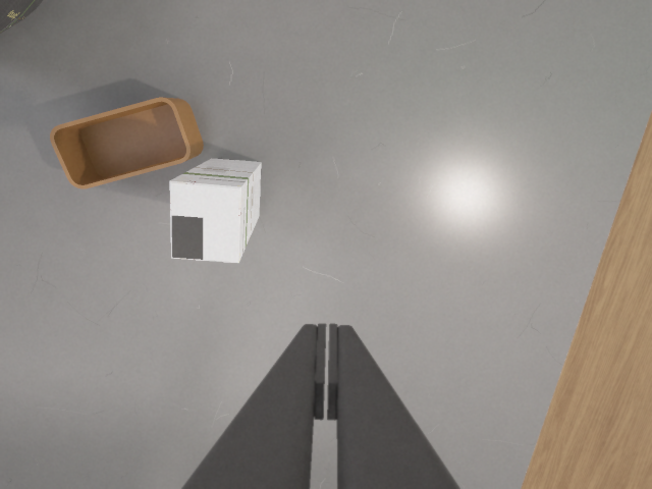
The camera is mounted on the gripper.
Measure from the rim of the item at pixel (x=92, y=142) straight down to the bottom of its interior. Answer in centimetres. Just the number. 3
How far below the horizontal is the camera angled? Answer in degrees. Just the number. 72
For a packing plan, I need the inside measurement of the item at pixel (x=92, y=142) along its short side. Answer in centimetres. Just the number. 4
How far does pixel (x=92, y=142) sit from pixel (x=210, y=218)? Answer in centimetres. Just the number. 14
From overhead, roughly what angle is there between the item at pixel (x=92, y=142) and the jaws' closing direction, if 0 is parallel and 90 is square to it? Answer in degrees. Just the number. 16
